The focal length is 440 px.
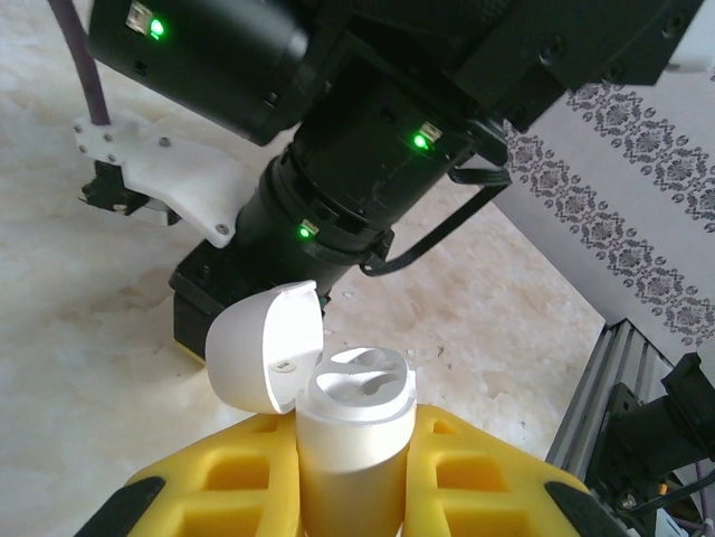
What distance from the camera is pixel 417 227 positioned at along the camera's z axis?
20.76 inches

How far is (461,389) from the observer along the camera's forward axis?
1.261 ft

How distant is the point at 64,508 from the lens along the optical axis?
19.1 cm

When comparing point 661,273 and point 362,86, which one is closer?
point 362,86

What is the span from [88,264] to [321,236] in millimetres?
178

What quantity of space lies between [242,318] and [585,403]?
51.4 centimetres

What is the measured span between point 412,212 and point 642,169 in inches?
15.23

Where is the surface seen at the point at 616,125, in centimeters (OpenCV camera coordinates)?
(40.5, -22.2, 66.1)

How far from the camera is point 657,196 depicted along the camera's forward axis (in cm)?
65.1

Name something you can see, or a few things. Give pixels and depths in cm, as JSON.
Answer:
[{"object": "case", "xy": [349, 449], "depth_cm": 6.8}]

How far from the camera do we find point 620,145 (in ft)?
2.181

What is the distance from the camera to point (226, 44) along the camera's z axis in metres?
0.122

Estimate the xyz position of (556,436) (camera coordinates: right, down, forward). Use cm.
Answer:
(19.8, 15.7, 41.7)

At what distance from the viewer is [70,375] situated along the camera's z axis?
0.225 metres

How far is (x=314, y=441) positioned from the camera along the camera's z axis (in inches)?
2.76

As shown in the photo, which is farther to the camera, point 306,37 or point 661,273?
point 661,273

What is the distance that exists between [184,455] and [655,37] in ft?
0.512
